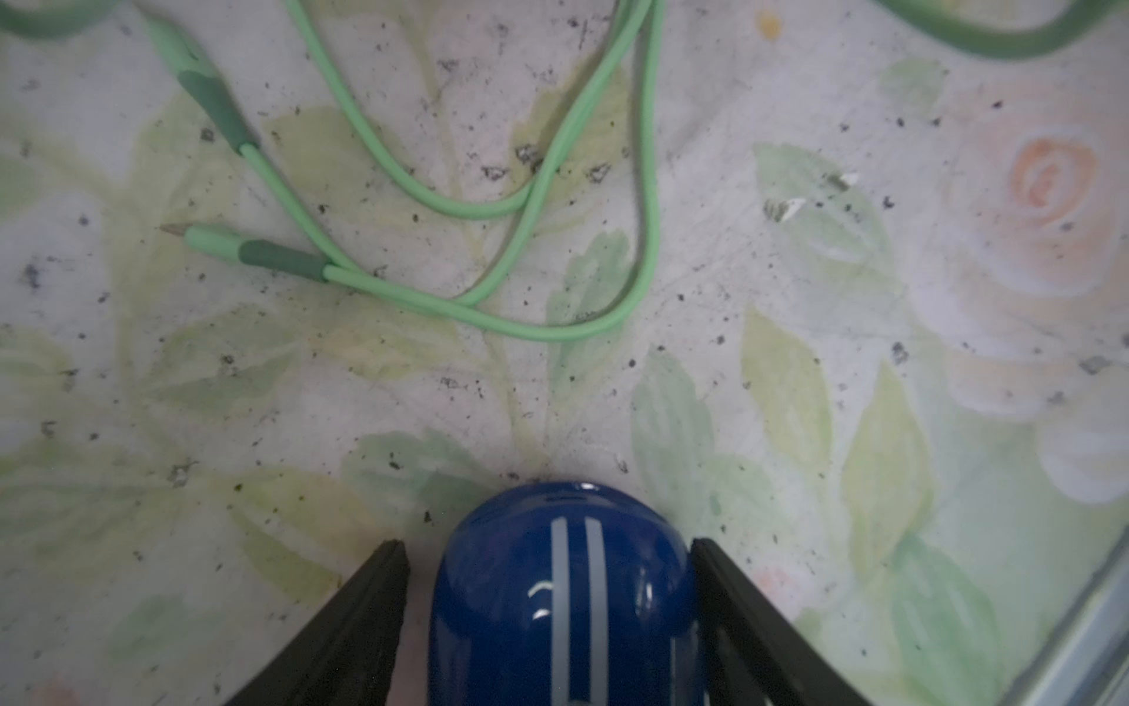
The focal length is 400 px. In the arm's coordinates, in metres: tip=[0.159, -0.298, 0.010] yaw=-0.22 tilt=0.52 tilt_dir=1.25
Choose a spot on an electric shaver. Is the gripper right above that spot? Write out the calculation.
Electric shaver: pixel (561, 598)
Going straight down, the gripper lands at: (553, 565)
Error right in the picture ≈ 0.001 m
Error up in the picture ≈ 0.003 m
Picture right, in the arm's axes = (cos(yaw), sin(yaw)) = (cos(-0.22), sin(-0.22)) = (0.976, -0.218)
Picture up, in the arm's axes = (-sin(yaw), cos(yaw)) = (0.218, 0.976)
Move = error right * picture right + error up * picture up = 0.001 * (0.976, -0.218) + 0.003 * (0.218, 0.976) = (0.002, 0.003) m
Goal = tip + move = (0.159, -0.298) + (0.002, 0.003) = (0.161, -0.295) m
Length of the move = sqrt(0.002^2 + 0.003^2) = 0.004 m
Lined up (within 0.02 m)? 0.004 < 0.02, so yes
